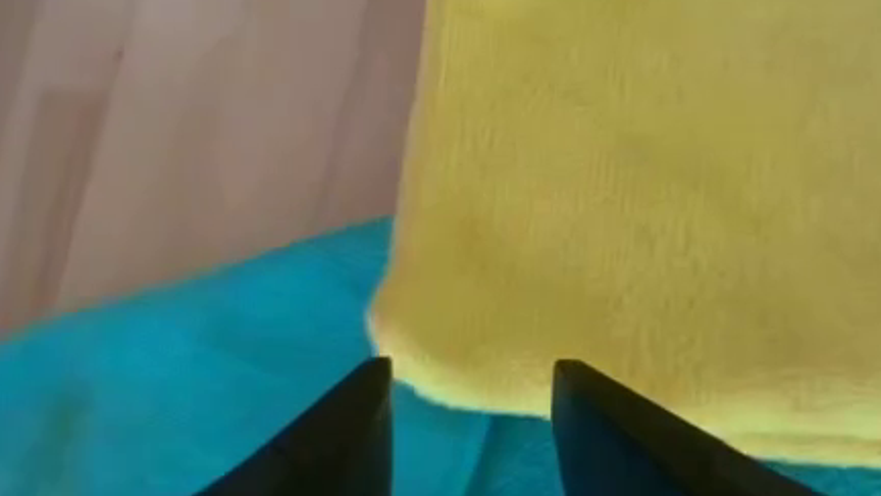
> For the fingers to point straight at the yellow towel at (735, 207), how much horizontal and vertical travel is needed (millimeters)? Number only. Positive means right and up.
(65, 17)
> Left/right offset of the teal towel at (82, 423) with respect to the end effector (millimeters)? Number only. Positive means right.
-118
> how far till the fingertips are even with the yellow towel at (735, 207)
(Unit: millimeters) Number only.
60
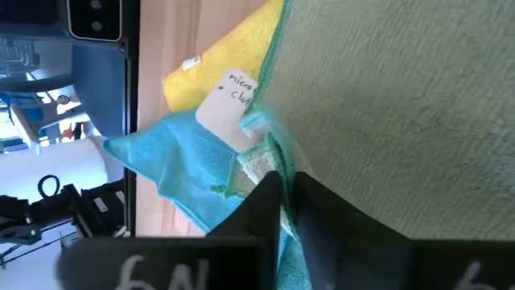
> For the fingers to point straight at the yellow towel at (238, 51), how much horizontal and vertical travel is needed (millimeters)? Number only. Positive means right and up.
(-22, 51)
> Left/right offset of the white label at (220, 111) with respect to the end effector (millimeters)? Number only. Use signs: + is right.
-32
> how far till the fingertips are even with the teal towel at (174, 153)
(Unit: millimeters) Number only.
115
